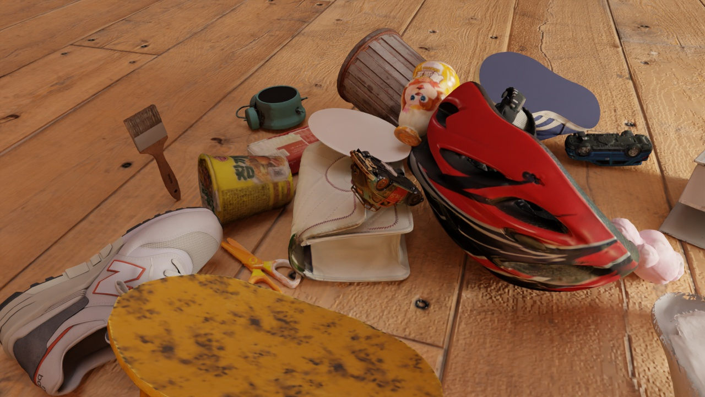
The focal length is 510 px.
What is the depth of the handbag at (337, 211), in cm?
62.6
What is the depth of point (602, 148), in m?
0.744
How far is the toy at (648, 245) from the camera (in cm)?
56.4
